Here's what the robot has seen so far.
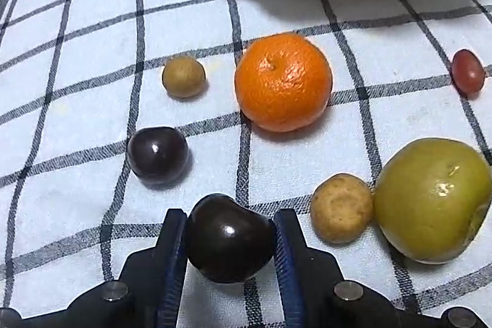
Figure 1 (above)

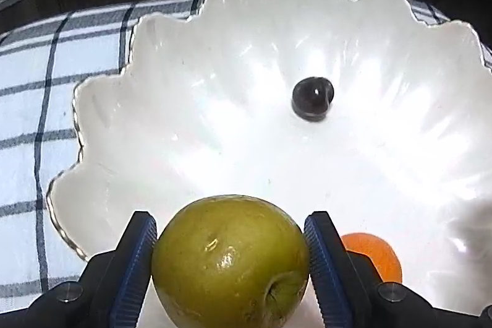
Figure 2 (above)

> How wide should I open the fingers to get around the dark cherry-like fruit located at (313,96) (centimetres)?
Approx. 2.6 cm
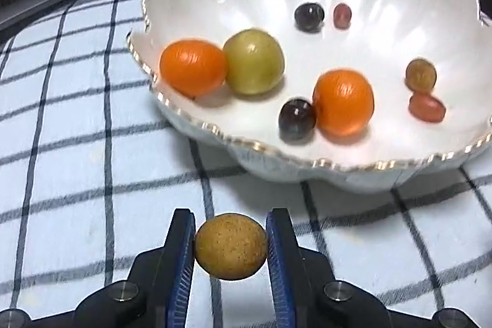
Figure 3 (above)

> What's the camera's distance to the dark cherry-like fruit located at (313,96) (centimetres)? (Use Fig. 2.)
Approx. 24.5 cm
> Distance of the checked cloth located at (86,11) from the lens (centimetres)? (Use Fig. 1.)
Approx. 26.6 cm
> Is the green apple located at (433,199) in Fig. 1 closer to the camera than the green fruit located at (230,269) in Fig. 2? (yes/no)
No
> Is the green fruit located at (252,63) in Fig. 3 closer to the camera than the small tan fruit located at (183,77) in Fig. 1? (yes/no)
No
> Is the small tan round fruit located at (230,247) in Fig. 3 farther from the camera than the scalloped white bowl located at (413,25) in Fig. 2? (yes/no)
No
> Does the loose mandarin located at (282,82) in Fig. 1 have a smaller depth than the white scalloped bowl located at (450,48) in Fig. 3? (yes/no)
Yes
